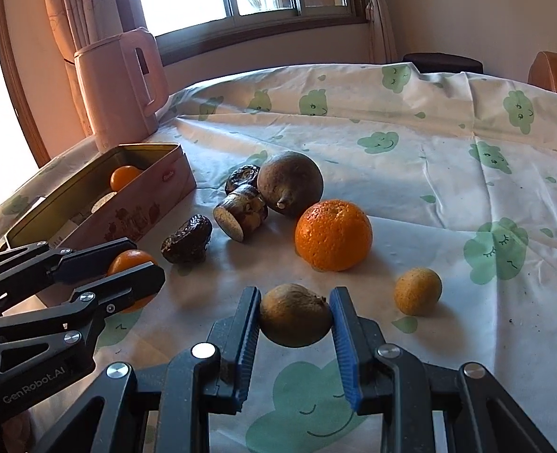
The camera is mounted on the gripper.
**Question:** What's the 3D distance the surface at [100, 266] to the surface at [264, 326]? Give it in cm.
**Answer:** Around 11.7 cm.

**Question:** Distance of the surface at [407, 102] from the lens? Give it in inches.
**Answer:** Around 12.5 in.

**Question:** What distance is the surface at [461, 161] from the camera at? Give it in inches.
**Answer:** Around 9.3 in.

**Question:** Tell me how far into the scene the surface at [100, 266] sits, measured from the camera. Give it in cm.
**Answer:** Around 15.5 cm.

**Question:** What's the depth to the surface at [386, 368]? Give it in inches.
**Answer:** Around 2.8 in.

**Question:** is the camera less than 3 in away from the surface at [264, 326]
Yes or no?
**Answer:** No.

